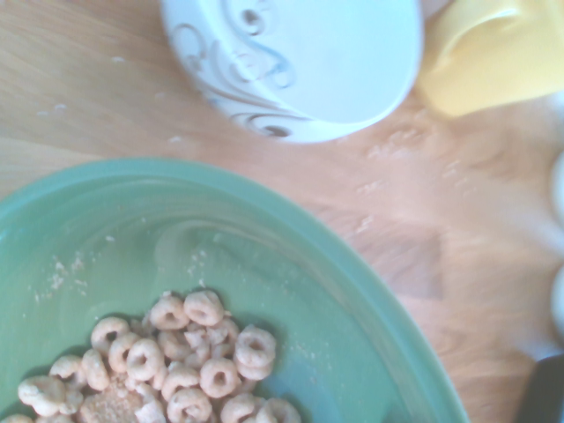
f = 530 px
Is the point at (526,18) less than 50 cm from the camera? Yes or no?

yes

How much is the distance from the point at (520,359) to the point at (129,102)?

I get 32.9 cm.

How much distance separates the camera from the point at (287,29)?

It's 31.9 cm away.

